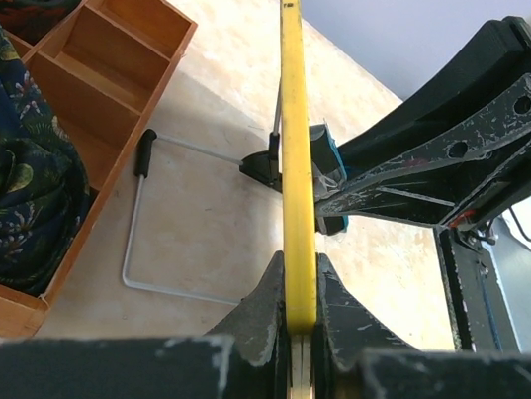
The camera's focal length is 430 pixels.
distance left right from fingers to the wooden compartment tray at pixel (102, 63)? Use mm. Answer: left: 189
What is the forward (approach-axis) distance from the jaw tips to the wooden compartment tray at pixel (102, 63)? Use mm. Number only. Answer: 278
